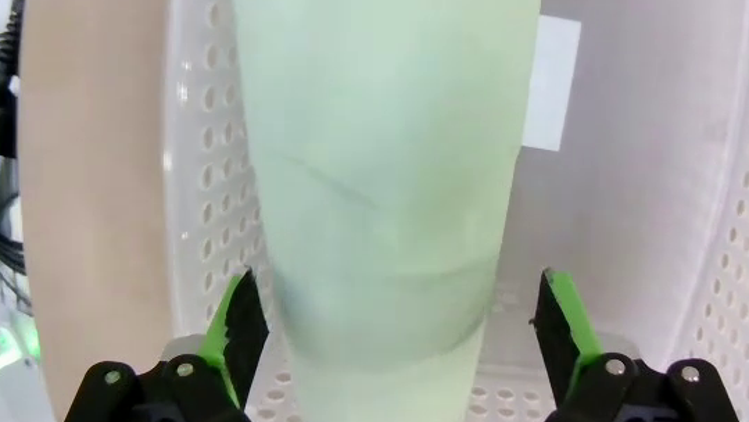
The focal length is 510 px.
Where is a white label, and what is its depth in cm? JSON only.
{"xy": [554, 86], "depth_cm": 19.4}
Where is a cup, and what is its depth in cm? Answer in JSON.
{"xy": [380, 176], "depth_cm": 10.5}
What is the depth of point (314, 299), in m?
0.12
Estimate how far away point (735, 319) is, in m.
0.16
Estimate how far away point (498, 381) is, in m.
0.21
